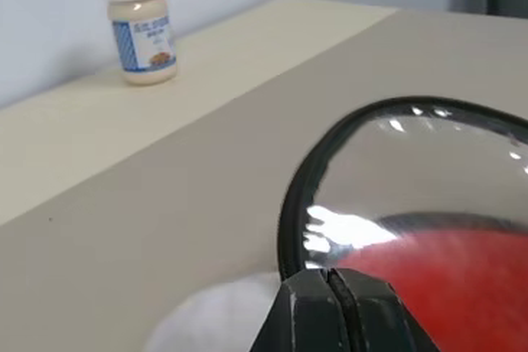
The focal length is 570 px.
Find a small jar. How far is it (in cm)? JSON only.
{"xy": [137, 6], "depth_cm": 55.1}
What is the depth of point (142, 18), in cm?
55.6
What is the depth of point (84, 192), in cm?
41.6
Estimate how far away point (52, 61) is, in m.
0.597
